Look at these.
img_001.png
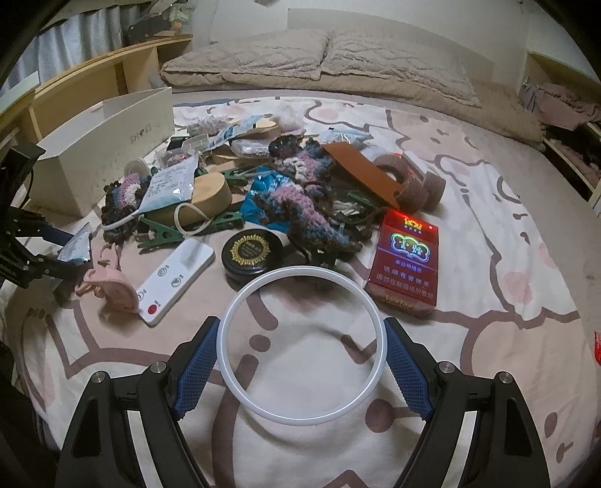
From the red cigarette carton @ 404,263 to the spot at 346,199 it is 8.0 cm.
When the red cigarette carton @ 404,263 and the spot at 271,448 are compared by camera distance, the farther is the red cigarette carton @ 404,263.
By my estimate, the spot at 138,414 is 9.5 cm from the camera.
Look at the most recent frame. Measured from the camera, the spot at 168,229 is 18.6 cm away.
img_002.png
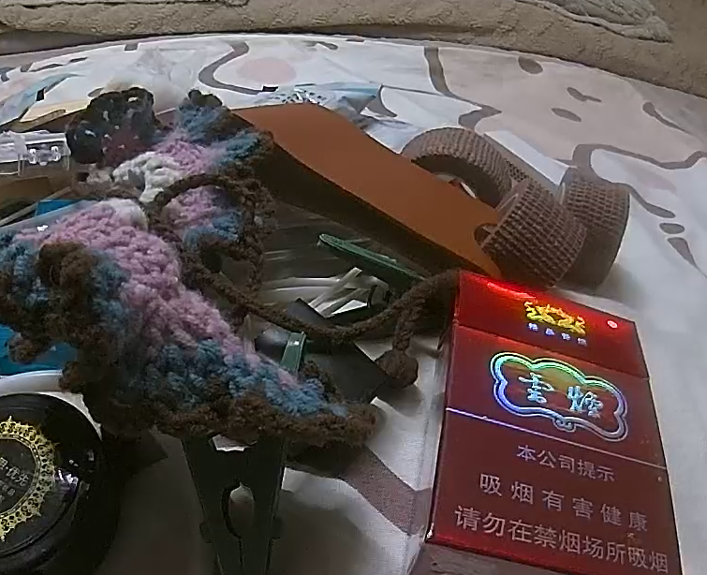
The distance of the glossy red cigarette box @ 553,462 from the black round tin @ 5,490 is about 11.0 cm.
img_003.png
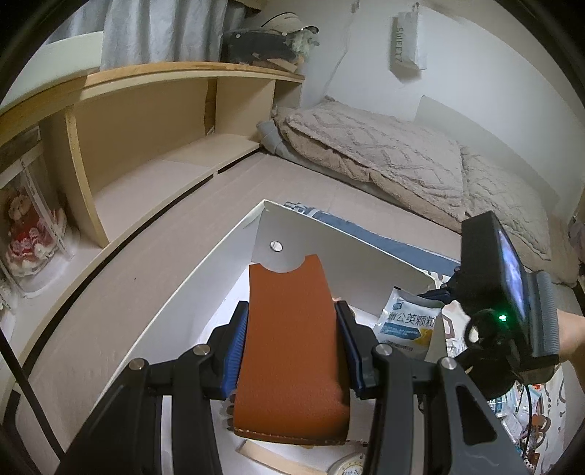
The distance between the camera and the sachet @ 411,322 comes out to 20.6 cm.
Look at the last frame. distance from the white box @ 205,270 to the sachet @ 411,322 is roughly 21.5 cm
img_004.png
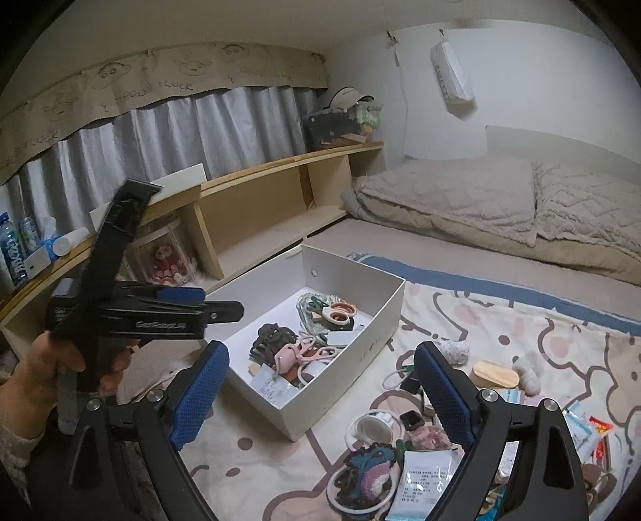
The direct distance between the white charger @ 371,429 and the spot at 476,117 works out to 121.6 cm.
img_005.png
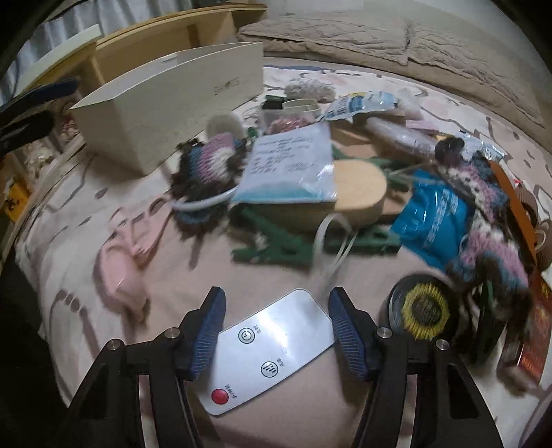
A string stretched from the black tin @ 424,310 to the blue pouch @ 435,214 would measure 6.7 cm.
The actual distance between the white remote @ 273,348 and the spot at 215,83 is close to 33.1 cm.
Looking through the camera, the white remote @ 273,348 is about 9.9 cm away.
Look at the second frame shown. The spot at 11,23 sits 71.4 cm from the camera.
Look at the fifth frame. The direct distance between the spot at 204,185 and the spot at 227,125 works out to 9.9 cm.
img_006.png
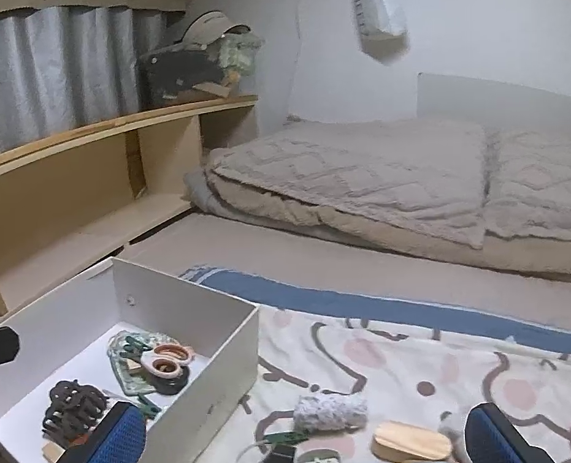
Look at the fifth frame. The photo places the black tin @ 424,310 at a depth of 8.8 cm.
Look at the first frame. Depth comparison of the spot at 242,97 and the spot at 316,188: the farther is the spot at 242,97.
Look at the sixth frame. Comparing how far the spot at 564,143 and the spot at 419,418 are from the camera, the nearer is the spot at 419,418.
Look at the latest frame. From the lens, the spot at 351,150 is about 95.5 cm away.
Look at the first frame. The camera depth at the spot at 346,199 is 20.5 cm.
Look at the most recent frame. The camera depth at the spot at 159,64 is 115.2 cm.
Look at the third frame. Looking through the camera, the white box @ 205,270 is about 19.5 cm away.
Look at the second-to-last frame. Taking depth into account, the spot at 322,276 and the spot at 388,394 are 8.4 cm apart.
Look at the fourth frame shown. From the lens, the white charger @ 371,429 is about 27.3 cm away.
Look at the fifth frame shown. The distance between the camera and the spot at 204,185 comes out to 15.0 cm.
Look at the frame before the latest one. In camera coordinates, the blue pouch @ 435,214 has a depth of 11.5 cm.
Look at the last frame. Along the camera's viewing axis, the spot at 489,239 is 74.4 cm out.
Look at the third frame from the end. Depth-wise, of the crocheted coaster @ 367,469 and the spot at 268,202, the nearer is the crocheted coaster @ 367,469.
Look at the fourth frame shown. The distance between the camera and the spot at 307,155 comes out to 81.5 cm.
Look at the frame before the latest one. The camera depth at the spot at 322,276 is 12.5 cm.
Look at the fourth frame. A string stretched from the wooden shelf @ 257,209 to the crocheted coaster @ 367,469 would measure 99.3 cm.
